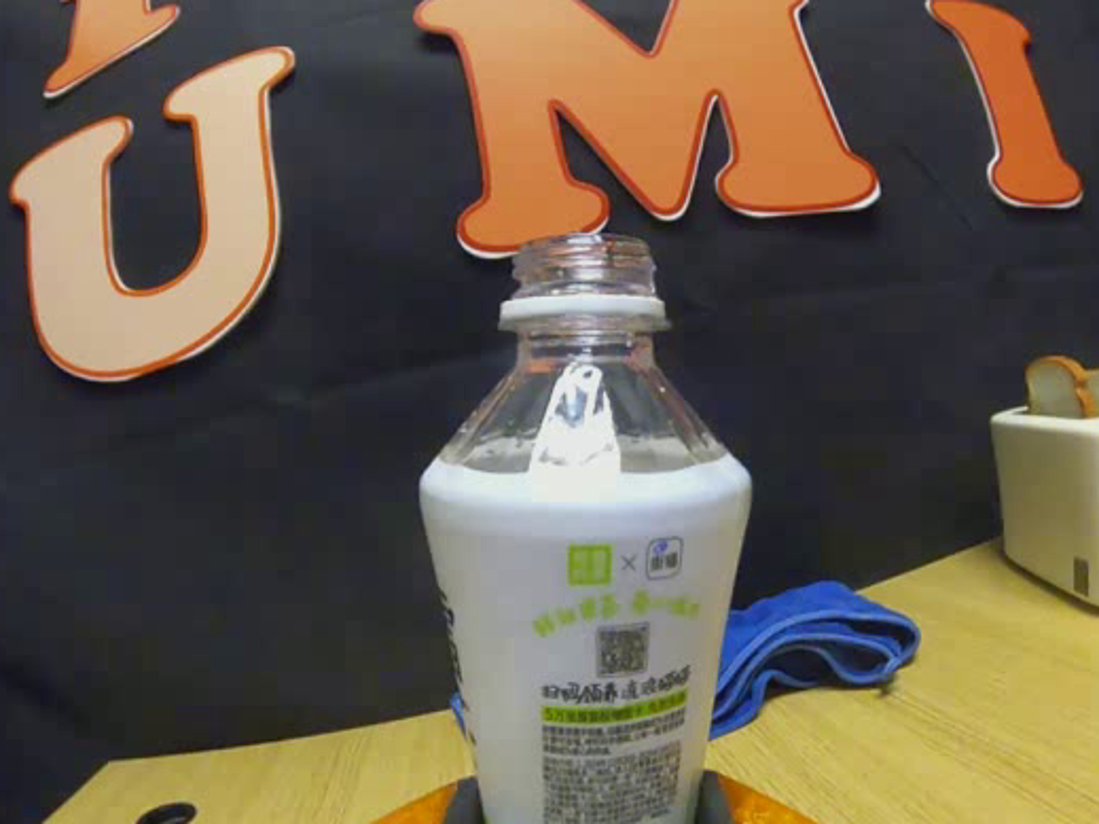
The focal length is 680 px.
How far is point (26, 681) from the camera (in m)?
0.451
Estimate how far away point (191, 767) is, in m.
0.462
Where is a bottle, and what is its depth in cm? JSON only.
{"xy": [585, 655], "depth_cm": 9.2}
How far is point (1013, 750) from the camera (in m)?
0.278
